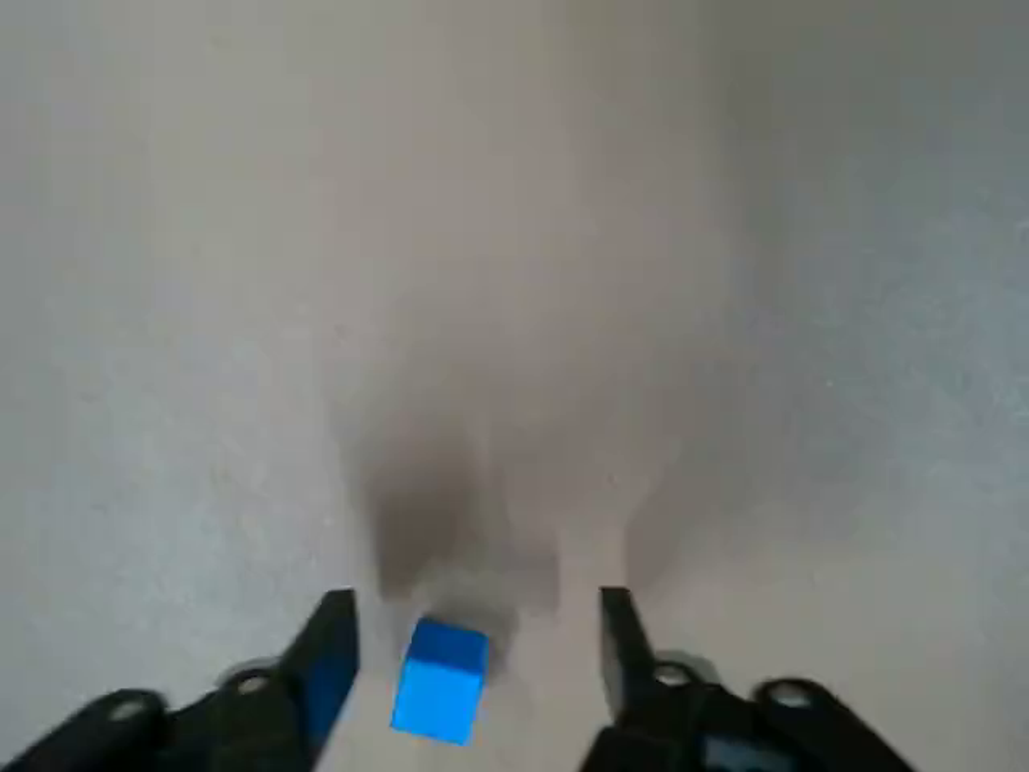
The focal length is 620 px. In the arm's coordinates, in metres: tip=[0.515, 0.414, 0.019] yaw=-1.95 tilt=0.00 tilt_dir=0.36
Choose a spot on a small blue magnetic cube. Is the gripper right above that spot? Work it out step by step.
Small blue magnetic cube: pixel (444, 663)
Where the gripper would land: (485, 583)
Offset right in the image: about -0.009 m
Offset up in the image: about -0.011 m
Image right, in the arm's axes = (cos(yaw), sin(yaw)) = (cos(-1.95), sin(-1.95)) = (-0.370, -0.929)
Image up, in the arm's axes = (-sin(yaw), cos(yaw)) = (0.929, -0.370)
Move = offset right * image right + offset up * image up = -0.009 * (-0.370, -0.929) + (-0.011) * (0.929, -0.370) = (-0.007, 0.012) m
Target = tip + move = (0.515, 0.414) + (-0.007, 0.012) = (0.508, 0.426) m
Distance to move = sqrt((-0.007)^2 + 0.012^2) = 0.014 m
Lined up (within 0.02 m)? 0.014 < 0.02, so yes
